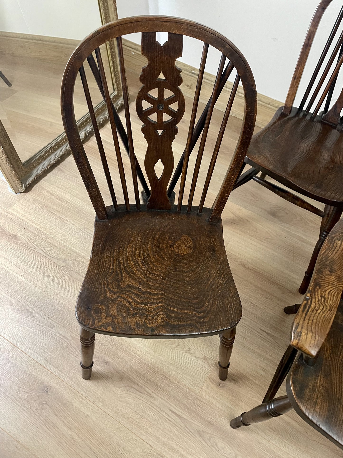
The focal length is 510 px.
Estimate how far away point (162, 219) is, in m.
1.385
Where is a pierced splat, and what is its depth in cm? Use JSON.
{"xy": [160, 110], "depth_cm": 121.2}
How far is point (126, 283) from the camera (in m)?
1.249
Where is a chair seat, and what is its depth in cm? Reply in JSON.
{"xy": [158, 277], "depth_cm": 126.4}
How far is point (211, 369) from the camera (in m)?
1.533
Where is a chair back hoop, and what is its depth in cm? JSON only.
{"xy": [159, 109], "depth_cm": 121.1}
